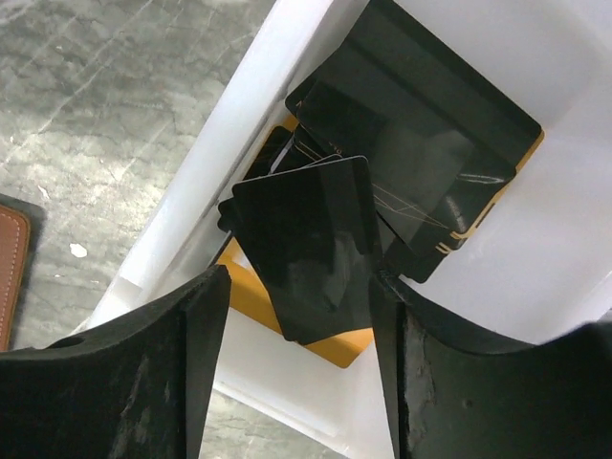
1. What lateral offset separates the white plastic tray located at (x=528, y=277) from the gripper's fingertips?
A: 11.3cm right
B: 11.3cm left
A
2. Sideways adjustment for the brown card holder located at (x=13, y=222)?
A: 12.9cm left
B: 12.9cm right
A
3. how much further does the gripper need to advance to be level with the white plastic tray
1.9cm.
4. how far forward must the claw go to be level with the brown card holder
2.3cm.
